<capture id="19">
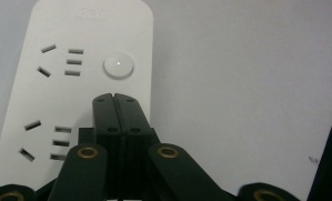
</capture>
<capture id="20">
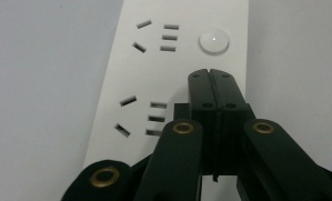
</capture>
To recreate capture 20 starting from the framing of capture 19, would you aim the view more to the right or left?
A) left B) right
A) left
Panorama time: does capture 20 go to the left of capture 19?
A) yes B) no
A) yes
